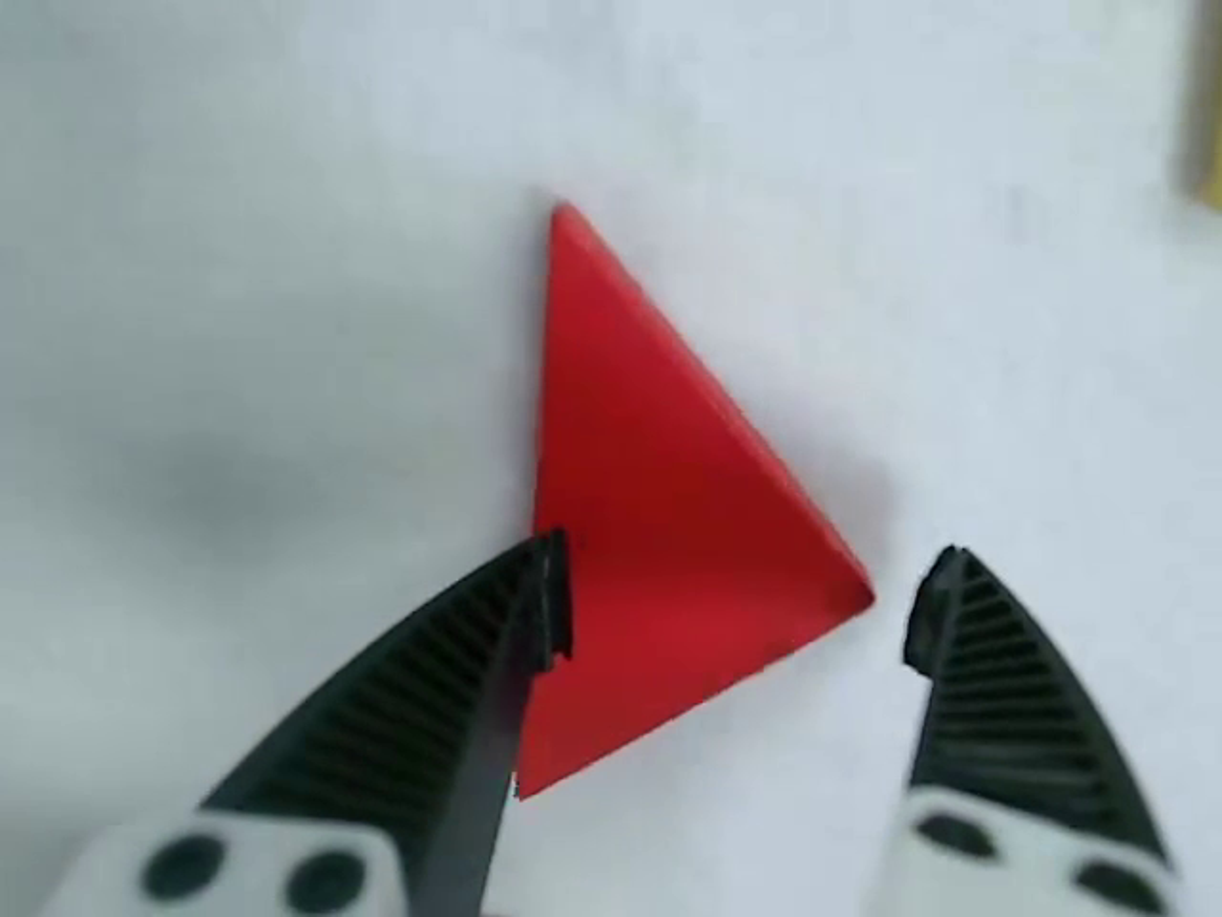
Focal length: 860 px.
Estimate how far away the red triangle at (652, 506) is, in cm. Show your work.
True size ~ 4.0 cm
Edge pixels: (536, 500), (822, 517)
Size in pixels = sqrt((822 - 536)**2 + (517 - 500)**2) = 287 px
Depth = focal length * true size / size in pixels = 860 * 4.0 / 287 = 12.0 cm
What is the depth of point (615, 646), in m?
0.131
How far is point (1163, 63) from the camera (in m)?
0.102
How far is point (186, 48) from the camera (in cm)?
10.3
